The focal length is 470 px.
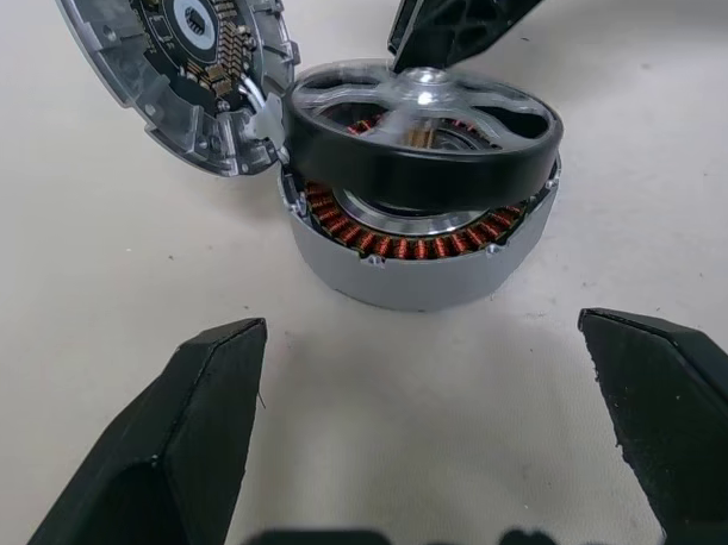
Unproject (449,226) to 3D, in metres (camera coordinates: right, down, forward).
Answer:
(0.023, -0.012, 0.127)

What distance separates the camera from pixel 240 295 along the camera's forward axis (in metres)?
0.148

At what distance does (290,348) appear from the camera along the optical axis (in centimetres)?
13.6

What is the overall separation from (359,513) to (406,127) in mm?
101

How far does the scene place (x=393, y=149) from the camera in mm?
107

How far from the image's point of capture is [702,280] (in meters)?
0.150

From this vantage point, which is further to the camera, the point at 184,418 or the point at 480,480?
the point at 480,480

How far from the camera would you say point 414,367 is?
132 millimetres

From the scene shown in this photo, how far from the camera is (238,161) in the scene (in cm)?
12.6

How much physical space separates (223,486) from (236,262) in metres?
0.090

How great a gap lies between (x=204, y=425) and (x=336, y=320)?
0.245 feet

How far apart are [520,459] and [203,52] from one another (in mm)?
133

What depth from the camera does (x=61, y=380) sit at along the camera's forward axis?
132 mm

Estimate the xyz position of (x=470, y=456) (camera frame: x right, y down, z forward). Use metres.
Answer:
(0.026, 0.046, 0.117)

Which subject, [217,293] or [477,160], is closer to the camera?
[477,160]

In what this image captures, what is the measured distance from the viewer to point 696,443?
67 millimetres

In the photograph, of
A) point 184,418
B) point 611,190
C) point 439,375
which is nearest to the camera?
point 184,418

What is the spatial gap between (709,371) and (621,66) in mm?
203

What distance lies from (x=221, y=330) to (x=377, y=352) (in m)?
0.056

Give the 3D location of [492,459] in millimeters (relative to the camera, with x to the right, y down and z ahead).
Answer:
(32, 47, 116)

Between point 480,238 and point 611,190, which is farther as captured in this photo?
point 611,190

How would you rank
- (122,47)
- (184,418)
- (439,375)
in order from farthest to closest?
(439,375)
(122,47)
(184,418)

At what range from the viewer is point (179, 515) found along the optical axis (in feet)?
0.202
